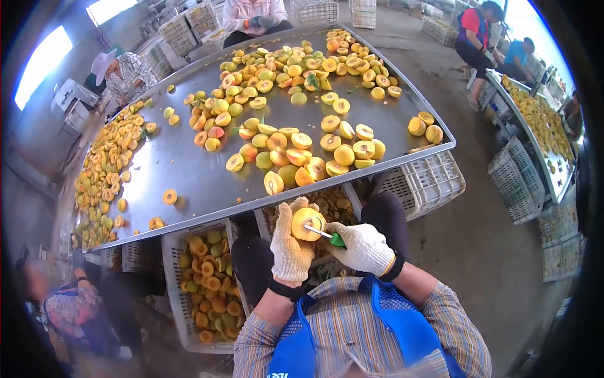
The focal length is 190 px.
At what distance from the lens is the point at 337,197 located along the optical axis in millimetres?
717

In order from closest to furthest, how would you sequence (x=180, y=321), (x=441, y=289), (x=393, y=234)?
1. (x=441, y=289)
2. (x=393, y=234)
3. (x=180, y=321)

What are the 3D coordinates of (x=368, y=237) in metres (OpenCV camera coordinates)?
(0.133, 0.093, 0.331)

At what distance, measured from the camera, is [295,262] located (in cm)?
32.2

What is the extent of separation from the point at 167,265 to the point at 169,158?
45.0 centimetres

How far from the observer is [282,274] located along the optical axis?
317 millimetres

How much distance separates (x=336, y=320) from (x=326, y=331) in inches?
1.13

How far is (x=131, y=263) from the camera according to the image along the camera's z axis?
2.306ft

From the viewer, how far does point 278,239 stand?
0.326m

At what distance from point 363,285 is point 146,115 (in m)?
1.371

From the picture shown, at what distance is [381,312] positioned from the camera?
23.5cm

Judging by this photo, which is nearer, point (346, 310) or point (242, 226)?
point (346, 310)

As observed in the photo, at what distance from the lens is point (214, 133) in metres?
0.642

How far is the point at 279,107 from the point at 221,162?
1.017 feet

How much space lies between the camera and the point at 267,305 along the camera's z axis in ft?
1.017

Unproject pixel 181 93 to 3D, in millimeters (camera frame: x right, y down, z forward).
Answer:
(-670, -548, 882)

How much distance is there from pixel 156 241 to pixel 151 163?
1.587ft

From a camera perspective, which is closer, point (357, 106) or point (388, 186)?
point (357, 106)

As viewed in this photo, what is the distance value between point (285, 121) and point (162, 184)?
0.545 meters

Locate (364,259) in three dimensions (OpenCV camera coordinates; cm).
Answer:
(12.2, 13.0, 31.6)

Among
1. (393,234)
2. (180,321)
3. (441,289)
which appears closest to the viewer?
(441,289)

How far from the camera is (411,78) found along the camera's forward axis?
4.048 ft

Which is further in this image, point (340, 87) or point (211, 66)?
point (211, 66)
